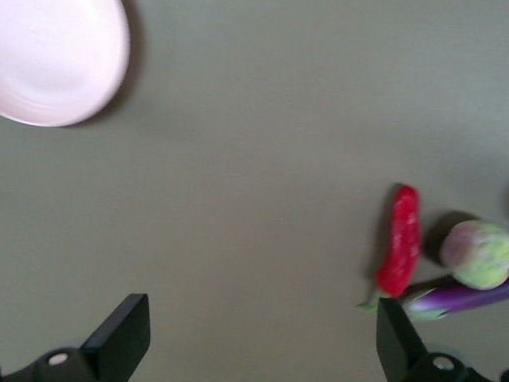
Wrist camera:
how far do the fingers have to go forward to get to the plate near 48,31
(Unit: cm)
26.4 cm
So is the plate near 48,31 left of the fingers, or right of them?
left
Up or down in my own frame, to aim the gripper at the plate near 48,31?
up
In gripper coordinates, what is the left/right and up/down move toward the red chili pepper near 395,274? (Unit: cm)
right by 13.6 cm, down by 8.2 cm
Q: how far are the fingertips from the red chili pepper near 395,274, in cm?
32.7 cm
